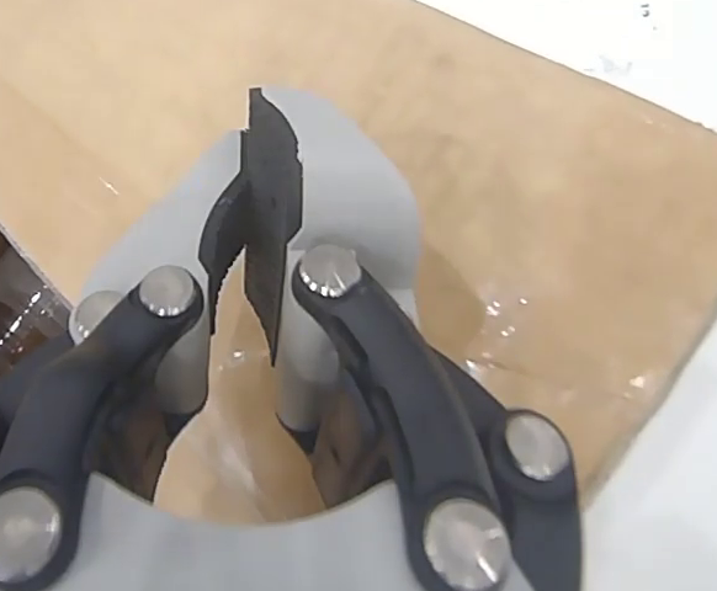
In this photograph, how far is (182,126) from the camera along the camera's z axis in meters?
0.155

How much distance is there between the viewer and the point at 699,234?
12.3 cm

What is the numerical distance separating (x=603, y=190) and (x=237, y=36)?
10.2 centimetres

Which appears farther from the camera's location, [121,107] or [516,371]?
[121,107]

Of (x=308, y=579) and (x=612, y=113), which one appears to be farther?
(x=612, y=113)

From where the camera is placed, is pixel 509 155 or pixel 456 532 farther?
pixel 509 155

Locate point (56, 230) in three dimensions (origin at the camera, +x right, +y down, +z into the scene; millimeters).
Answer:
(-87, -16, 159)

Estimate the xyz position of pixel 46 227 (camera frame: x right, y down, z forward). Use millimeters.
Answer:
(-91, -17, 160)

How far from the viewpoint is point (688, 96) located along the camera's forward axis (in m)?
0.281

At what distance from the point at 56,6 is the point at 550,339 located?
0.595 feet

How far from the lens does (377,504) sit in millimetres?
71

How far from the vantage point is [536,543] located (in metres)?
0.074

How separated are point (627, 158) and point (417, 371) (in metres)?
0.077

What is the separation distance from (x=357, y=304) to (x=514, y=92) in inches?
3.02

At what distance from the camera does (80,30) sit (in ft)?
0.559

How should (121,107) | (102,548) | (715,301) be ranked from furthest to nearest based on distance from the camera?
1. (121,107)
2. (715,301)
3. (102,548)

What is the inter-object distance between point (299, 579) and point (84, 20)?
17.8cm

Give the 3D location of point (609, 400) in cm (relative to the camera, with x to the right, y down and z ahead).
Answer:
(4.5, 1.8, 12.4)

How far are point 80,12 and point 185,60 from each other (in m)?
0.051

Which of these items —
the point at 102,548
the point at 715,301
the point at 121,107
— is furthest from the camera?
the point at 121,107

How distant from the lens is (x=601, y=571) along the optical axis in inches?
10.74

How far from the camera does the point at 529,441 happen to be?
80 millimetres

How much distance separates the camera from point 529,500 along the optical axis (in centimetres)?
7.6
